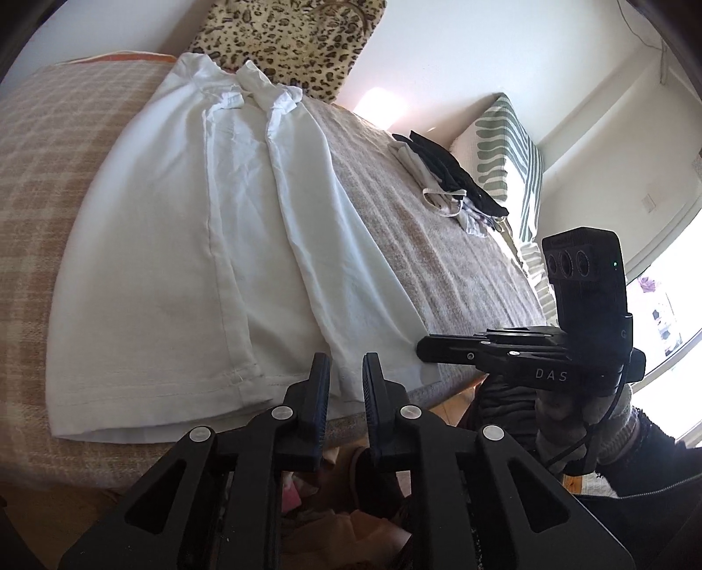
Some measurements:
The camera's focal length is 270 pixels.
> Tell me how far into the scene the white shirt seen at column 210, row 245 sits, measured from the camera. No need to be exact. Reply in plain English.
The white shirt seen at column 210, row 245 sits about 14 cm away.
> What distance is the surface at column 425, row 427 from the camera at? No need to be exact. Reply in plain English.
Close to 7 cm.
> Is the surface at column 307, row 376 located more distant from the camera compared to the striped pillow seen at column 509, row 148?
Nope
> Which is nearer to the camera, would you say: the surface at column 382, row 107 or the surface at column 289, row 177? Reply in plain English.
That's the surface at column 289, row 177.
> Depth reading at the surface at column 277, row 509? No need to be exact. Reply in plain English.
Approximately 5 cm.
